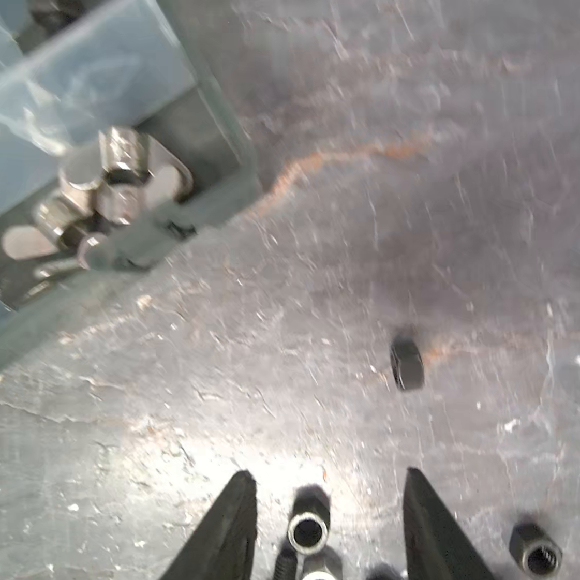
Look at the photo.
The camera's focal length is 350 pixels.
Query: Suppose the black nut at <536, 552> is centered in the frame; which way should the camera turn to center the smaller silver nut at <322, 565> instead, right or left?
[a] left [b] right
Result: a
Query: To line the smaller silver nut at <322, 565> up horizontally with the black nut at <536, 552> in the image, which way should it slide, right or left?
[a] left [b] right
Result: b
